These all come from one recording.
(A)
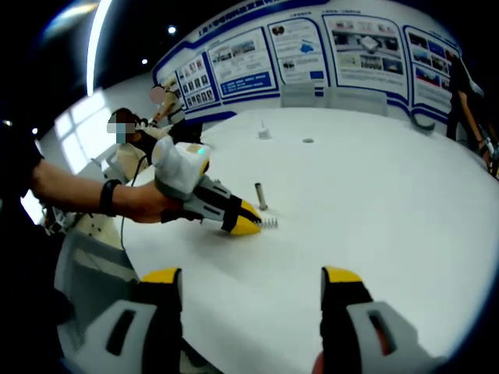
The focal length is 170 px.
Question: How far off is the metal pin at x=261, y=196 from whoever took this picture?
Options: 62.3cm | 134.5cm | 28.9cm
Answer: 28.9cm

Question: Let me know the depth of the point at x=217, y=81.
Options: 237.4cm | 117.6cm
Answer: 237.4cm

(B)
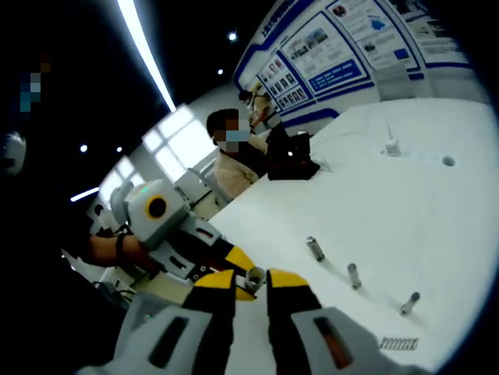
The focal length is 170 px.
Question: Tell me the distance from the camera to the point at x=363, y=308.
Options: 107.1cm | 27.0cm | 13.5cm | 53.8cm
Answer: 13.5cm

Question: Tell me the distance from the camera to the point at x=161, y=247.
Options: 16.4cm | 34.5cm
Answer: 16.4cm

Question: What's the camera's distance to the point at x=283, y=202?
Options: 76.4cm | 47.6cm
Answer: 47.6cm

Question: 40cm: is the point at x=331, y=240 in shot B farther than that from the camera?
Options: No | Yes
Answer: No

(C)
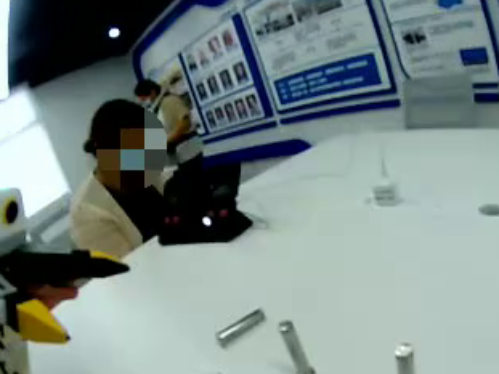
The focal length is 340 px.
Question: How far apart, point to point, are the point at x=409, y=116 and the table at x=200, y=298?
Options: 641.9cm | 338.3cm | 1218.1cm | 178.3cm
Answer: 178.3cm

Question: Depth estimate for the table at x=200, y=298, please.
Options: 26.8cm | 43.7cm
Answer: 43.7cm

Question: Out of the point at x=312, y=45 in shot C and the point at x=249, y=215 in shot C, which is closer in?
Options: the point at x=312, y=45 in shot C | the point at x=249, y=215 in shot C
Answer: the point at x=249, y=215 in shot C

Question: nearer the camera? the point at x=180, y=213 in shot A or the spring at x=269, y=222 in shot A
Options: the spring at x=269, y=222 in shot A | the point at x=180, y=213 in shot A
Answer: the point at x=180, y=213 in shot A

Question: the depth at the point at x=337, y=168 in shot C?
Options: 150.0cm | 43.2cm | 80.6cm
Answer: 80.6cm

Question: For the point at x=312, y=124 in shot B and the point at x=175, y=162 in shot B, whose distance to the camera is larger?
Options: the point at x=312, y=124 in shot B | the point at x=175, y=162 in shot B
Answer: the point at x=175, y=162 in shot B

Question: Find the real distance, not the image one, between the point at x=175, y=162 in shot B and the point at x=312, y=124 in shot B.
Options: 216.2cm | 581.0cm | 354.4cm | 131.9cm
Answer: 354.4cm

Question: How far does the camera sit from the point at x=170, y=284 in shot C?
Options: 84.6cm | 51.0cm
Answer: 51.0cm

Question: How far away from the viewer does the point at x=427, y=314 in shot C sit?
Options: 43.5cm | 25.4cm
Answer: 25.4cm

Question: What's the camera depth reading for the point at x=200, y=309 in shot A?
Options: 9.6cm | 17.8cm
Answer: 17.8cm

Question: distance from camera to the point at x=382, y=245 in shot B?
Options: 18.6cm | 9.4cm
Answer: 18.6cm

